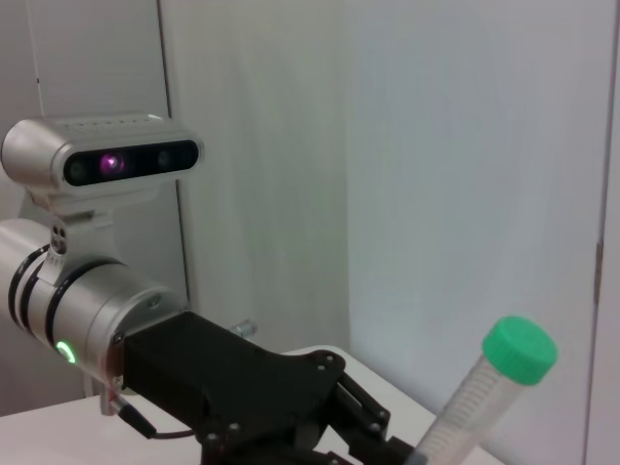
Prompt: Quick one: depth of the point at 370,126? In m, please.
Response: It's roughly 0.739 meters from the lens.

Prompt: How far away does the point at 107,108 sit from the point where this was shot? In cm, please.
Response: Approximately 202.4 centimeters.

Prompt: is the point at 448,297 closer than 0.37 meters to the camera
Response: no

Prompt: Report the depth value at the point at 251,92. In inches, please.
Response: 59.3 inches.

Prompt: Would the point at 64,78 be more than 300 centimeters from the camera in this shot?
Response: no

